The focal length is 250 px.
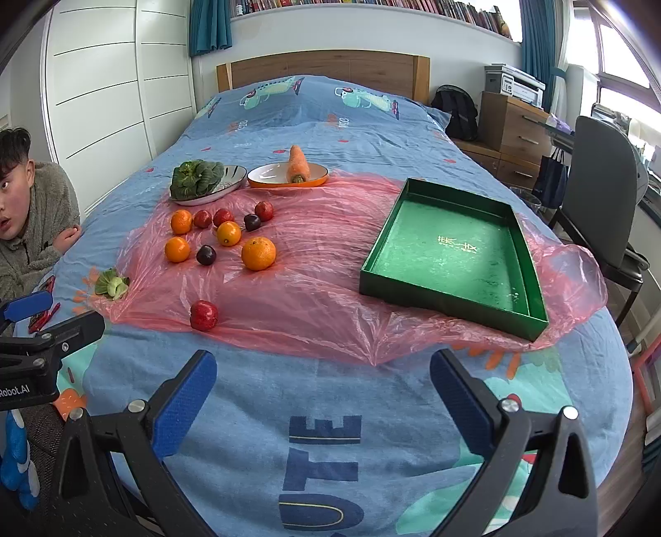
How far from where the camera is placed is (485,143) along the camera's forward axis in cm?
137.0

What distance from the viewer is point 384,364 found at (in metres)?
0.209

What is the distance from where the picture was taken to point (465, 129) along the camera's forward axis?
1.309 metres

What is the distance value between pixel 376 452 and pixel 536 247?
36.1 centimetres

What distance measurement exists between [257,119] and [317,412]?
1.317 metres

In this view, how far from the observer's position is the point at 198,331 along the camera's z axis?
0.247 meters

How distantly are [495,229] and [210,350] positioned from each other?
46.9 centimetres

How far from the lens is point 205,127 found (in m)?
1.125

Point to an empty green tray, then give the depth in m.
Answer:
(455,252), 0.327 m

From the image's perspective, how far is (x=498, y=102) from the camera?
1095 mm

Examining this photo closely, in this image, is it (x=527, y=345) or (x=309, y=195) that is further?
(x=309, y=195)

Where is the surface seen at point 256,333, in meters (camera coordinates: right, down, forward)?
(-0.065, 0.056, 0.240)

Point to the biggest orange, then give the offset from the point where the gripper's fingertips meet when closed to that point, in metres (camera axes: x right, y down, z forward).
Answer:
(258,253), offset (-0.079, -0.066, 0.174)

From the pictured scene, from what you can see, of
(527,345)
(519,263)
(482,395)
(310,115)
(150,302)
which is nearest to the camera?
(482,395)

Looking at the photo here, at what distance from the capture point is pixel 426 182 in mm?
440

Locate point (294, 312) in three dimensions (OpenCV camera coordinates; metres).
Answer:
(-0.028, 0.035, 0.254)

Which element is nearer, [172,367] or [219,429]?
[219,429]

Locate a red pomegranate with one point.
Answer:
[203,315]

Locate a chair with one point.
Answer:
(599, 215)

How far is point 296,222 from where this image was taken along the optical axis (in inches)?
14.71

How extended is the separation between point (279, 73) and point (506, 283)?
1913 mm
